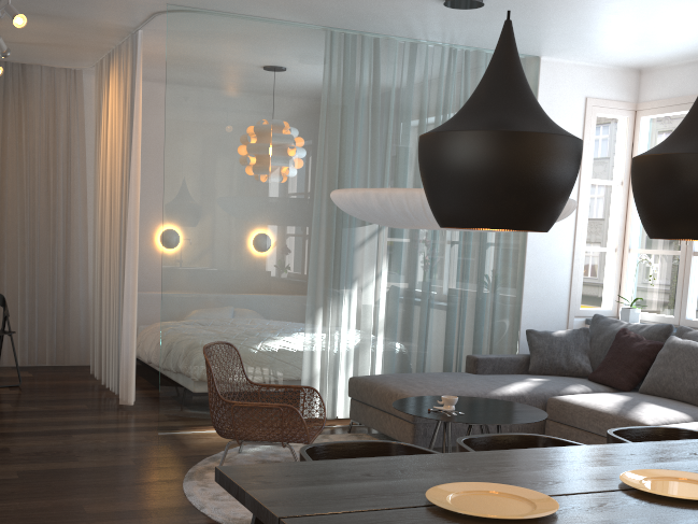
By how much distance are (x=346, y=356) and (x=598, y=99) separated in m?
2.87

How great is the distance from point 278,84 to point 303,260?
47.1 inches

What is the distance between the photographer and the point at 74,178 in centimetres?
889

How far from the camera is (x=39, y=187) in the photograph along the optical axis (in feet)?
28.7

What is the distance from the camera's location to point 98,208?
828 cm

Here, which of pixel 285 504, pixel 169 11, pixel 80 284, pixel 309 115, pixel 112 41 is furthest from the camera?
pixel 80 284

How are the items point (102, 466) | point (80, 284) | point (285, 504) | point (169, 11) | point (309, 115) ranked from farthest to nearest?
point (80, 284) → point (309, 115) → point (169, 11) → point (102, 466) → point (285, 504)

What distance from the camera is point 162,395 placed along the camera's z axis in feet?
20.7

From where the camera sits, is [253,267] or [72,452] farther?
[253,267]

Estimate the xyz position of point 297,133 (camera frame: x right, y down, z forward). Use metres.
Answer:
(-0.36, -0.87, 6.65)

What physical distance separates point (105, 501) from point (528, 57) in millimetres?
4641

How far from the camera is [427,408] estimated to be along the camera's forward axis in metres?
5.15

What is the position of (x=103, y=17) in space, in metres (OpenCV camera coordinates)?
(-1.69, -1.66, 6.73)

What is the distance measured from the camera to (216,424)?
5562 millimetres

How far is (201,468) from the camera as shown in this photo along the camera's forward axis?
540 cm

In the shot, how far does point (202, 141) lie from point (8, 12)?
54.6 inches

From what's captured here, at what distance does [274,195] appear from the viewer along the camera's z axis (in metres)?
6.60

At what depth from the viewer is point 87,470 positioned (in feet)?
17.2

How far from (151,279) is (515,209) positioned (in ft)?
25.1

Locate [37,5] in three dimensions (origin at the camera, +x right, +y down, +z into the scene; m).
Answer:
(-2.06, -1.67, 6.45)

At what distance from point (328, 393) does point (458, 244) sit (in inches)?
59.0

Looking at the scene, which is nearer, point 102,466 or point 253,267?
point 102,466

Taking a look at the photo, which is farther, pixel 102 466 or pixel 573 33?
pixel 573 33
